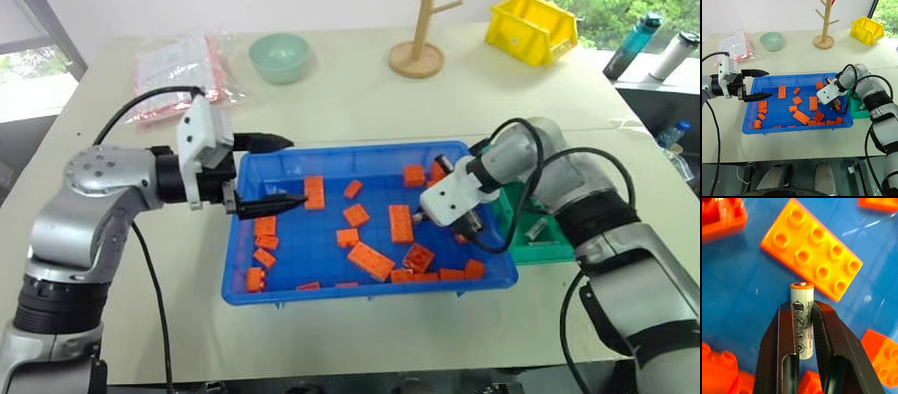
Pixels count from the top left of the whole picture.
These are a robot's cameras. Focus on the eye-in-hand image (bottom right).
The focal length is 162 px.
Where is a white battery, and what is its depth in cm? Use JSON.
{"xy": [801, 300], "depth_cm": 9.1}
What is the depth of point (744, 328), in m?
0.100
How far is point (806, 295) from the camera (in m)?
0.091
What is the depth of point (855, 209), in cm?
11.4
